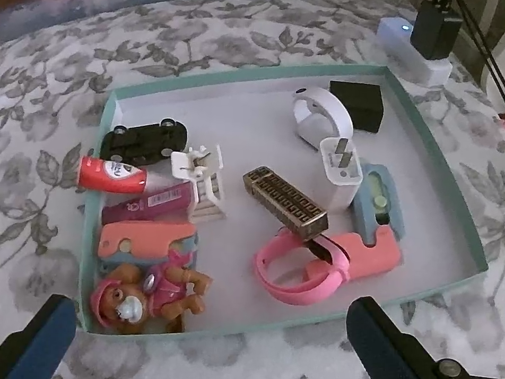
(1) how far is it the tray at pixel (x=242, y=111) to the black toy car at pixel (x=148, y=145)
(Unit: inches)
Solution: 4.0 in
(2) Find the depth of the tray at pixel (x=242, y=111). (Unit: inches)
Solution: 12.1 in
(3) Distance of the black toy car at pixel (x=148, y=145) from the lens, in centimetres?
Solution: 26.8 cm
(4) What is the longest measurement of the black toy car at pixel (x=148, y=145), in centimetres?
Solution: 7.7 cm
